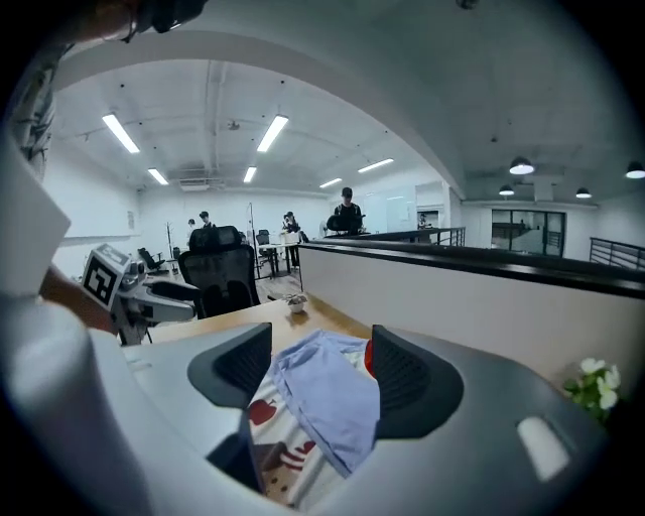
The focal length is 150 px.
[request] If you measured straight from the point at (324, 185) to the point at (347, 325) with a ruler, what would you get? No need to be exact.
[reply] 637 cm
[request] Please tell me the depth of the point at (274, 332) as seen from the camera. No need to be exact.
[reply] 45 cm
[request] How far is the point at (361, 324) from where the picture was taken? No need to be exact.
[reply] 48 cm
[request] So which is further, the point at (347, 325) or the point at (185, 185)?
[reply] the point at (185, 185)
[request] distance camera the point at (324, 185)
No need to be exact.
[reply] 610 cm
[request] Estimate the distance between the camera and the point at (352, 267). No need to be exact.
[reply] 49 cm
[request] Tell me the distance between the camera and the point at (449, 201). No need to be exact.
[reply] 342 cm
